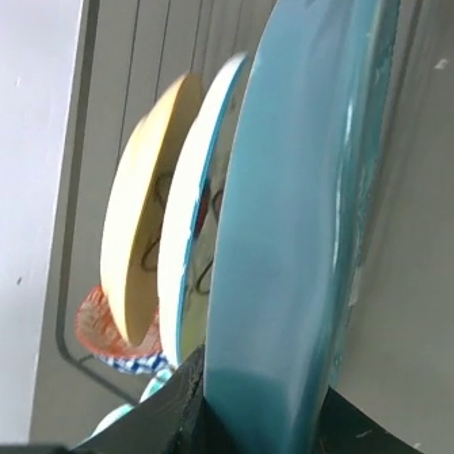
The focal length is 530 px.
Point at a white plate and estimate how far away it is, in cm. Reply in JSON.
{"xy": [189, 237], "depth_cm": 25.8}
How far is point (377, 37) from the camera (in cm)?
8.9
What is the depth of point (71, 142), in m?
0.603
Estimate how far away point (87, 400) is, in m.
0.639
